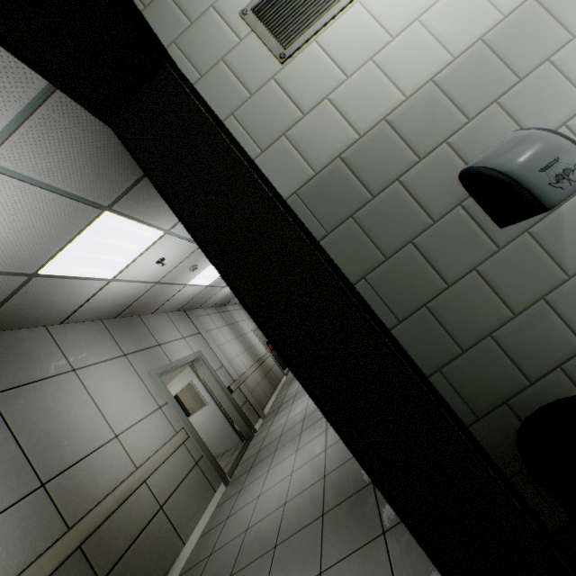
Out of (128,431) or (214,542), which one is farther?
(128,431)

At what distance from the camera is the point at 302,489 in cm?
291

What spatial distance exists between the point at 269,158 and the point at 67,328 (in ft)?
13.7

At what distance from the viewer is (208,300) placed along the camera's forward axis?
7.87 meters

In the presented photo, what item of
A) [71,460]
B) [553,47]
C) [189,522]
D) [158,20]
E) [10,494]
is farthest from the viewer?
[189,522]

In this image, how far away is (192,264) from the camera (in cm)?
509

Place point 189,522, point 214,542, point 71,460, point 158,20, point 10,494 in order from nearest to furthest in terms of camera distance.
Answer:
1. point 158,20
2. point 10,494
3. point 71,460
4. point 214,542
5. point 189,522

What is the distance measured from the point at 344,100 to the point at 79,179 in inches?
83.7

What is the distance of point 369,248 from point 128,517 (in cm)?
380

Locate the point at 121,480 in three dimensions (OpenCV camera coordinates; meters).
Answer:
(-1.89, 2.18, 3.27)

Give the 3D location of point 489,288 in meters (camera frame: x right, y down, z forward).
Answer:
(0.84, 0.00, 1.20)

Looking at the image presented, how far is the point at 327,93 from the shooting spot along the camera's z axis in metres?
1.32

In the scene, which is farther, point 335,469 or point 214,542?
point 214,542

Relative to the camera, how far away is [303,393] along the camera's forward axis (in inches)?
254

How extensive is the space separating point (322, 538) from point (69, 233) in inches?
131

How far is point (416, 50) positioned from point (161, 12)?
1.27 m

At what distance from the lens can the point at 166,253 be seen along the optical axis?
417cm

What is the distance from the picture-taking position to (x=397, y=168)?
4.15ft

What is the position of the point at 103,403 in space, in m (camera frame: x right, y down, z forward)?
(-2.38, 1.49, 3.72)

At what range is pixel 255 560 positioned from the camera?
243 cm

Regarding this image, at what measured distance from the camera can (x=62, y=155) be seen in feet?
6.63

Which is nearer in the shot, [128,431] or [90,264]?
[90,264]

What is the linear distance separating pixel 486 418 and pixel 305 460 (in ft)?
9.17
